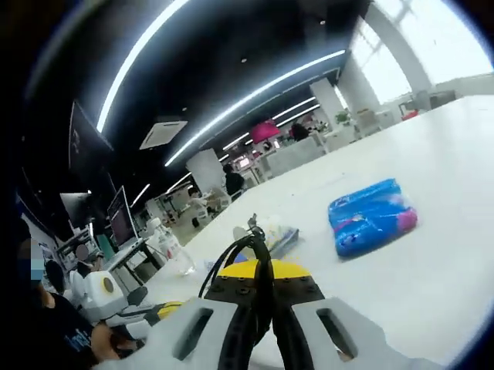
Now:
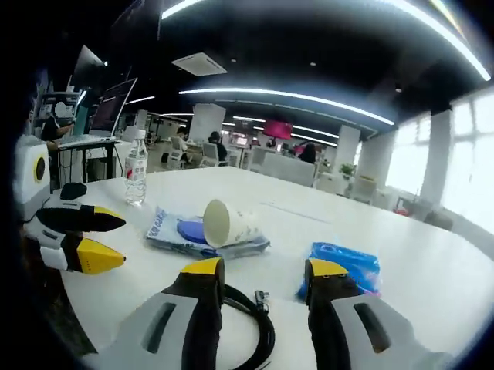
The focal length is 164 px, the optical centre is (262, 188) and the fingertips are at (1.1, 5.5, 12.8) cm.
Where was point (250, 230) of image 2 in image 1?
[273, 231]
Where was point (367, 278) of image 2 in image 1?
[393, 202]
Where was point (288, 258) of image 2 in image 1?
[323, 231]
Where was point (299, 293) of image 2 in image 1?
[341, 254]
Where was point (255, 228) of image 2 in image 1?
[278, 227]
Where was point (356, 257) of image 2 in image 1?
[372, 192]
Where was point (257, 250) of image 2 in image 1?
[293, 241]
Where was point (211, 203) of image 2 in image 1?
[234, 231]
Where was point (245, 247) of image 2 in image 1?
[282, 245]
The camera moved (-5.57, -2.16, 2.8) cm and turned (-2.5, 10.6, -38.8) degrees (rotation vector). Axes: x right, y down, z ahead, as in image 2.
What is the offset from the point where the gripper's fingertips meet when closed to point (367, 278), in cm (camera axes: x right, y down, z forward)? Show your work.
Same point in image 1: (393, 202)
Lens distortion: too large to triangulate
Depth by eye ≈ 18.3 cm
Right of the camera ≈ 16.0 cm
Down from the camera ≈ 13.7 cm
Offset = (right, down, depth) − fingertips = (16.0, 13.7, 18.3) − (1.1, 5.5, 12.8) = (14.9, 8.2, 5.5) cm
Between the fingers? no
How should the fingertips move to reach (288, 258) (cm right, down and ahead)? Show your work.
Same point in image 1: (323, 231)
Lens distortion: small
Without the rotation = (323, 231) rotated by (2.5, -10.6, 38.8) degrees = (256, 240)
Shift in x = 256 − 288 = -32 px
Pixels from centre = 256 − 262 = -6 px
Depth = (focal length × move right − pixels from centre × move ahead) ÷ shift = (164 × (-5.57) − (-6) × 2.8) ÷ (-32) = (-913.48 − (-16.8)) ÷ (-32) = -896.68 ÷ (-32) = 28.0 cm
Right of the camera ≈ 4.7 cm
Down from the camera ≈ 12.9 cm
Offset = (right, down, depth) − fingertips = (4.7, 12.9, 28.0) − (1.1, 5.5, 12.8) = (3.6, 7.4, 15.2) cm
Between the fingers? no
